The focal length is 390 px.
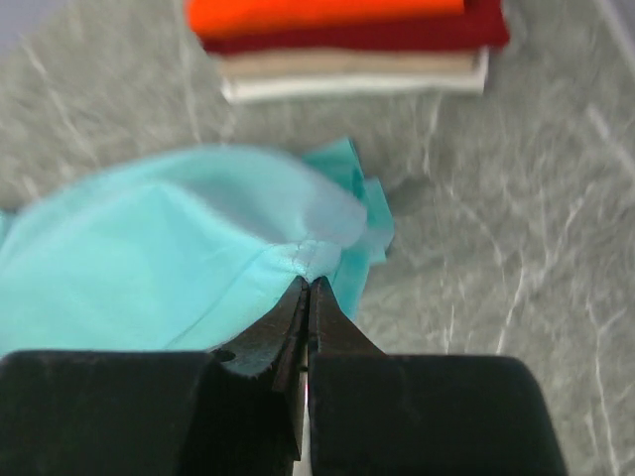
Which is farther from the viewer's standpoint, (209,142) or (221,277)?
(209,142)

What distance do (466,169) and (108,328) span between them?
0.379 metres

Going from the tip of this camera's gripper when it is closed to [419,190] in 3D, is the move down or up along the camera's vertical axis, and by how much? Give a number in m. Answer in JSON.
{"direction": "up", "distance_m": 0.061}

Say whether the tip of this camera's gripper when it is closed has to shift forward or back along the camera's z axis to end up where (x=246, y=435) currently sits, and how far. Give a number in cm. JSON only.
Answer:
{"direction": "back", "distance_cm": 9.8}

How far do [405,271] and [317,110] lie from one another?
0.595ft

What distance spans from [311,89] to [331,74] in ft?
0.100

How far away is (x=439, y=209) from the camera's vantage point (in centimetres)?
36.1

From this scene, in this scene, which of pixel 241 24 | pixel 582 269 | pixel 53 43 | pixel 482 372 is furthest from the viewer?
pixel 53 43

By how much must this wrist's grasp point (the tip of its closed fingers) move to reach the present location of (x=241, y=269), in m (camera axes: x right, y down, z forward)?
(-0.066, 0.010, 0.183)

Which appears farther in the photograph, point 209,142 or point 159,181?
point 209,142

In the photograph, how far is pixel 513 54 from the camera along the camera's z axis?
1.118 feet

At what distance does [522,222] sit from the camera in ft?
1.119

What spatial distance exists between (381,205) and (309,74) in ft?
0.447

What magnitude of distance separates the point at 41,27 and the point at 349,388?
0.649 metres

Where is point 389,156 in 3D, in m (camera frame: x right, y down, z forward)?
(0.061, -0.076, 0.372)

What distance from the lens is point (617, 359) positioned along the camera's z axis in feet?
1.058

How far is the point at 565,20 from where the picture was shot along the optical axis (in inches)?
12.96

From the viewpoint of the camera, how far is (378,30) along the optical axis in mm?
291

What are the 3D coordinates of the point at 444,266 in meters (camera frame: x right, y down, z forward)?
(0.111, 0.028, 0.360)

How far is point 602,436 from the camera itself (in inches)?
12.84

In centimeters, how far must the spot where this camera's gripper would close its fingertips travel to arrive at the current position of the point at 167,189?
23.8

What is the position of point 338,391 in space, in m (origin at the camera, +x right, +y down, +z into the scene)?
(0.001, 0.013, 0.032)

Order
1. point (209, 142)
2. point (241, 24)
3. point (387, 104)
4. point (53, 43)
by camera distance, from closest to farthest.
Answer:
point (241, 24) → point (387, 104) → point (209, 142) → point (53, 43)

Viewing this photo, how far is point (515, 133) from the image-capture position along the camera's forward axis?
342 mm

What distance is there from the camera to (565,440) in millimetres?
334

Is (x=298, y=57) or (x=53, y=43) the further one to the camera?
(x=53, y=43)

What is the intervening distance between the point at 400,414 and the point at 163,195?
348 mm
